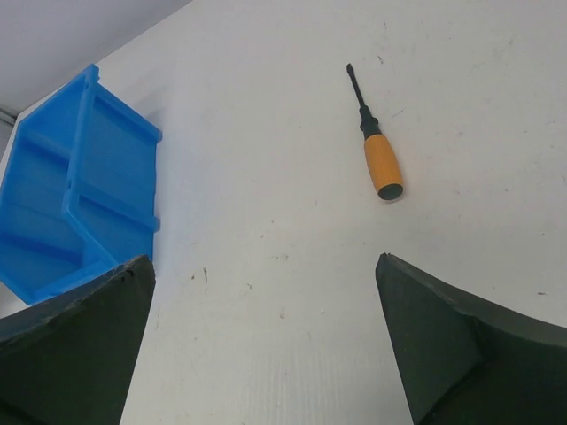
Roughly how far is the spot at pixel column 56, row 70 from the bin at column 71, row 204 in the actual scene?
~60.5 centimeters

Determine the distance from the spot at pixel column 545, row 205 to the spot at pixel column 10, row 118.
~108.4 centimeters

